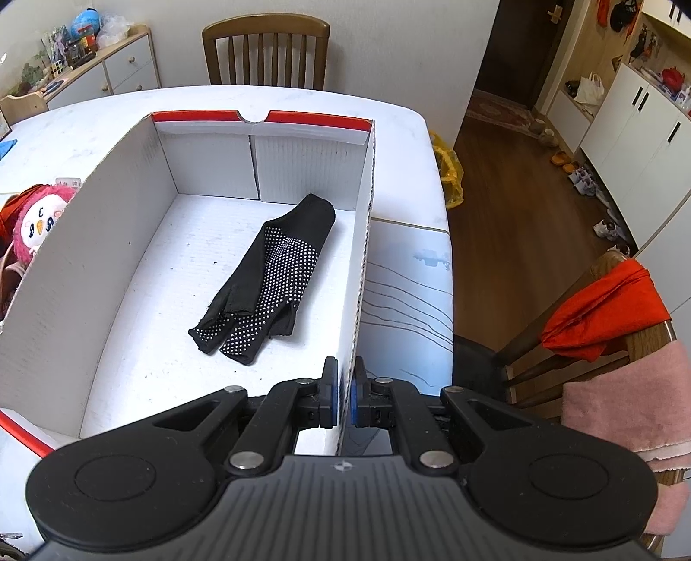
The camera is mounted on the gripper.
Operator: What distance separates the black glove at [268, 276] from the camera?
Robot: The black glove at [268, 276] is at a depth of 24.9cm.
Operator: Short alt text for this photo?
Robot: Gripper over an open box on a table
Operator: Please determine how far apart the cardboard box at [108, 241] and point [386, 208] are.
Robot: Between the cardboard box at [108, 241] and point [386, 208], the distance is 26.6cm.
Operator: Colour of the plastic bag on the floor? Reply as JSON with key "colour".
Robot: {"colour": "yellow"}
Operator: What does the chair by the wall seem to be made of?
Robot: Wood
